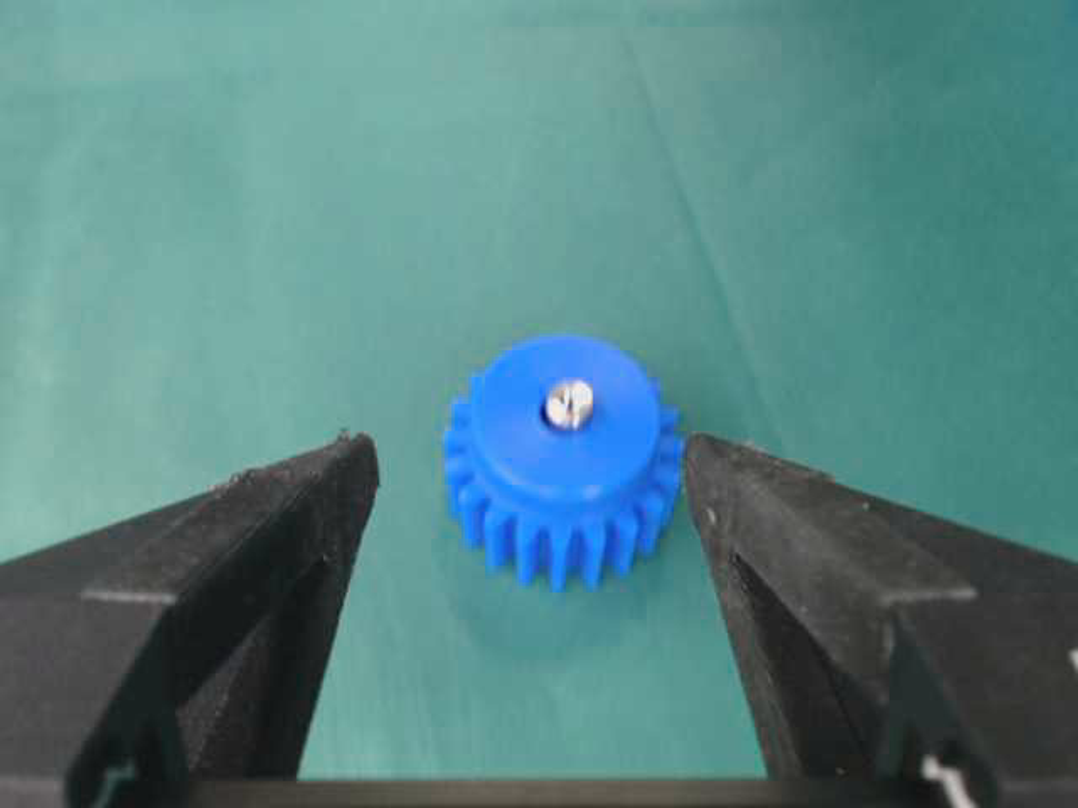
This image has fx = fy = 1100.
1. To pick up the shaft at x=570, y=403, how wide is it across?
12 mm.
